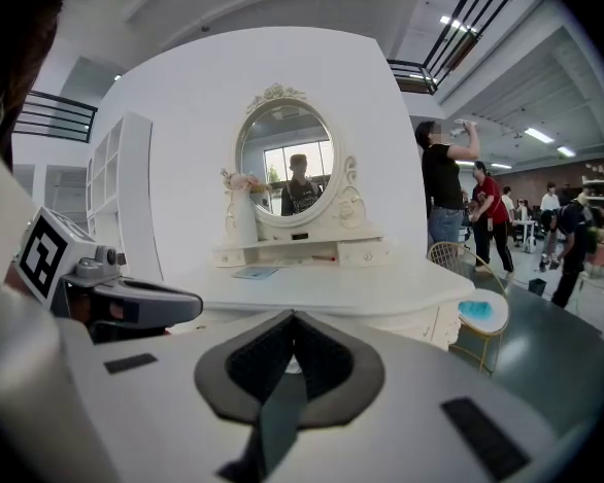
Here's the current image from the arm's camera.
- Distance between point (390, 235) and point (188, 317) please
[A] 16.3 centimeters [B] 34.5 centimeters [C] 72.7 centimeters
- [C]
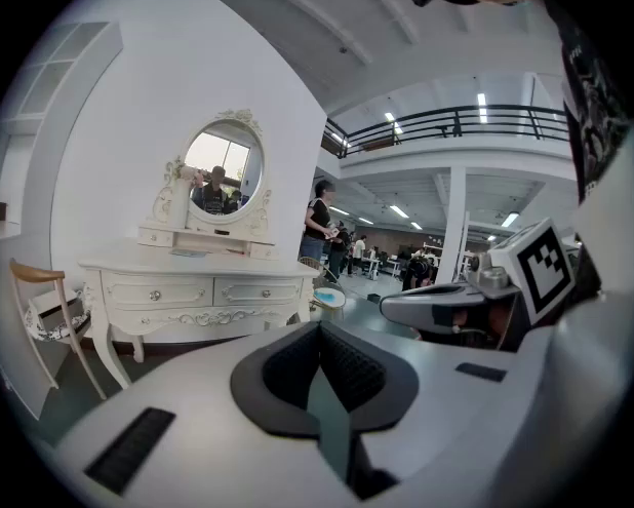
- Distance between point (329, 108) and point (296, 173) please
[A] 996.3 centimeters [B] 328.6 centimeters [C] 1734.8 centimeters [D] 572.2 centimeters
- [B]
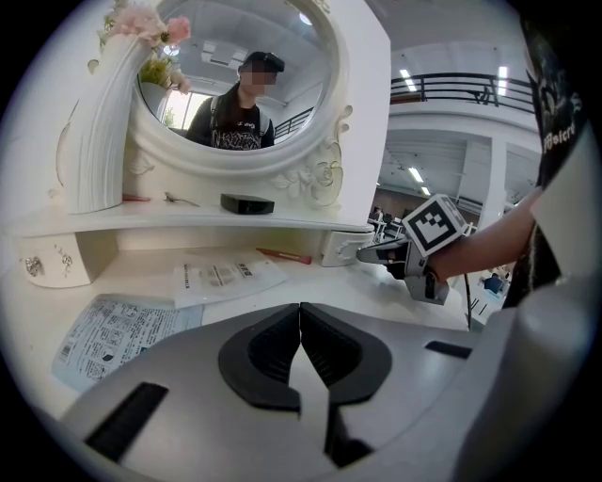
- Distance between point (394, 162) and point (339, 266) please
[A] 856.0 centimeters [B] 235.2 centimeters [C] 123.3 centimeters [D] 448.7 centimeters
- [D]
